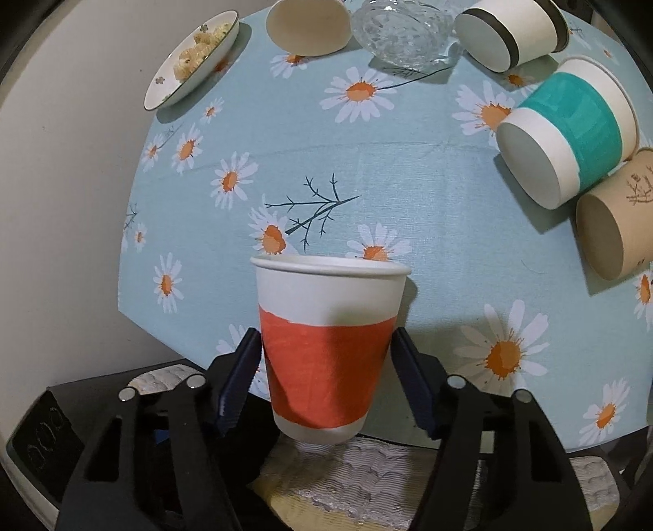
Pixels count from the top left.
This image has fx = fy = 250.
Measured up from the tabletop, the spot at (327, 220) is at 0.0 cm.
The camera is 14.9 cm above the tabletop.
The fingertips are 2.9 cm off the tabletop.
